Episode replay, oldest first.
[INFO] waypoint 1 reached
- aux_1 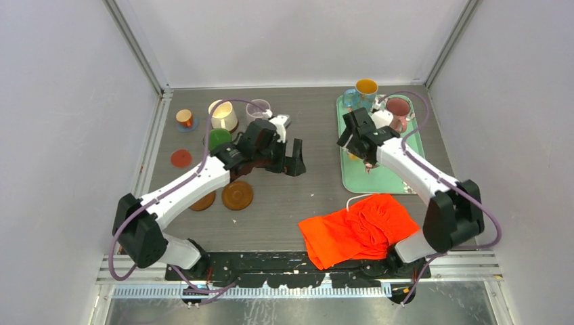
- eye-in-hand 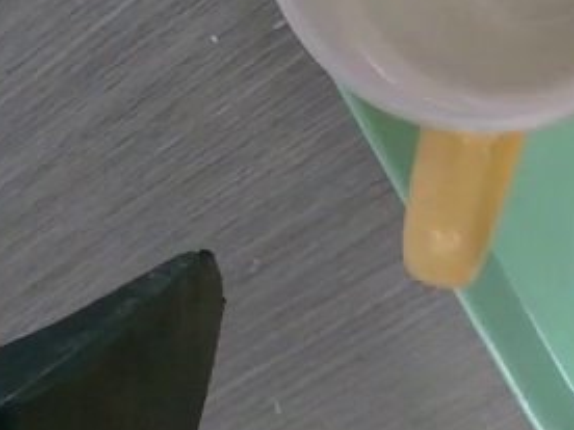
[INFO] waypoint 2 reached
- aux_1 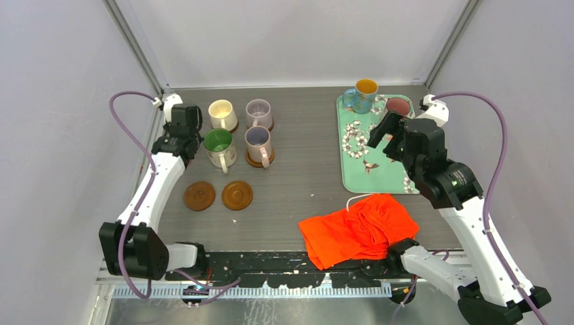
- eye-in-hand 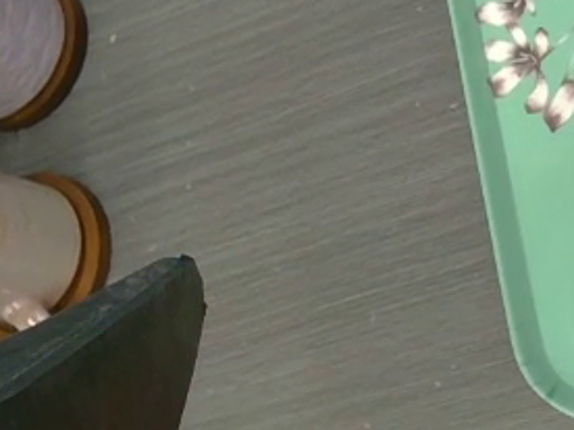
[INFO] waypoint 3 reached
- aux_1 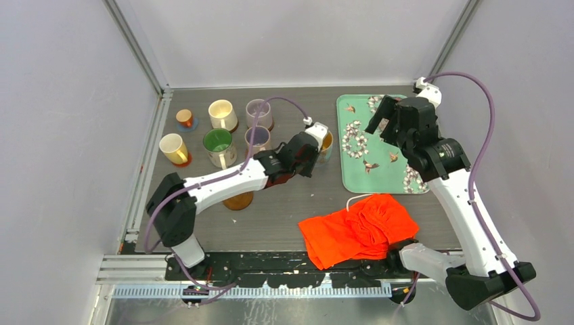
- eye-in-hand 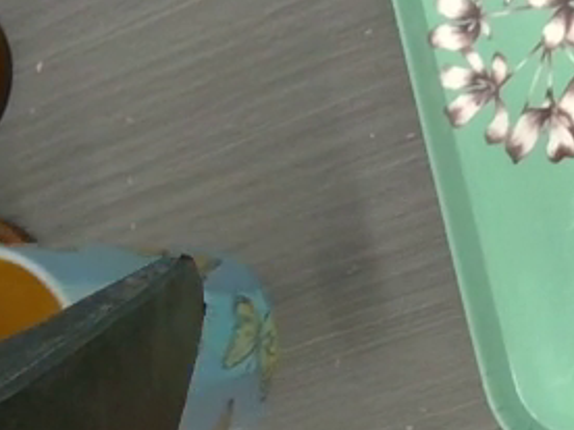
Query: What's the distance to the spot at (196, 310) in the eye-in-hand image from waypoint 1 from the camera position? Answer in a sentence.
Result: The range from the camera to the spot at (196, 310) in the eye-in-hand image from waypoint 1 is 6 inches.
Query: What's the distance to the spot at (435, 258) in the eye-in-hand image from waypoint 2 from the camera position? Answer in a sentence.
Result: Relative to the camera, the spot at (435, 258) in the eye-in-hand image from waypoint 2 sits at a depth of 19 inches.
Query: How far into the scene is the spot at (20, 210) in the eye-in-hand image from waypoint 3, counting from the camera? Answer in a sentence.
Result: The estimated depth of the spot at (20, 210) in the eye-in-hand image from waypoint 3 from the camera is 23 inches.
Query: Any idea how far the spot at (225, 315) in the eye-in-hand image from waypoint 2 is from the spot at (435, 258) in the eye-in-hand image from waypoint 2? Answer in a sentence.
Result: The 3D distance between the spot at (225, 315) in the eye-in-hand image from waypoint 2 and the spot at (435, 258) in the eye-in-hand image from waypoint 2 comes to 5 inches.
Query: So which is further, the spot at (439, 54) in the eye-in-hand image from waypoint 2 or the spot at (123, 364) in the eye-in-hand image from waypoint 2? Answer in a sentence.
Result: Between the spot at (439, 54) in the eye-in-hand image from waypoint 2 and the spot at (123, 364) in the eye-in-hand image from waypoint 2, the object deeper in the scene is the spot at (439, 54) in the eye-in-hand image from waypoint 2.
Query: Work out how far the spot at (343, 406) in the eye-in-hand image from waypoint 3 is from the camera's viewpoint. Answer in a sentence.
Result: The photo places the spot at (343, 406) in the eye-in-hand image from waypoint 3 at a depth of 19 inches.
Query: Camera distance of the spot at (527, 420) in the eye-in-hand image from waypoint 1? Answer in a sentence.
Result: The photo places the spot at (527, 420) in the eye-in-hand image from waypoint 1 at a depth of 11 inches.
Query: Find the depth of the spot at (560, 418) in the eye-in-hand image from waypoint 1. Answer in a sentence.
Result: The scene depth at the spot at (560, 418) in the eye-in-hand image from waypoint 1 is 10 inches.
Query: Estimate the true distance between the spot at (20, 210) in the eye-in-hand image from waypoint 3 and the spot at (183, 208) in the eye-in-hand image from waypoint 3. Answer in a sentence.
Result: A straight line from the spot at (20, 210) in the eye-in-hand image from waypoint 3 to the spot at (183, 208) in the eye-in-hand image from waypoint 3 would be 4 inches long.
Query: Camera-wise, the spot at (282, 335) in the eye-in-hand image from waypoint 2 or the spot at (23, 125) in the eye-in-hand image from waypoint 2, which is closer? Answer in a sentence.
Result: Of the spot at (282, 335) in the eye-in-hand image from waypoint 2 and the spot at (23, 125) in the eye-in-hand image from waypoint 2, the one in front from the camera's view is the spot at (282, 335) in the eye-in-hand image from waypoint 2.
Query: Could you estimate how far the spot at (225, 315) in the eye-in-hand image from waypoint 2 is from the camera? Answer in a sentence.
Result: In camera coordinates, the spot at (225, 315) in the eye-in-hand image from waypoint 2 has a depth of 21 inches.
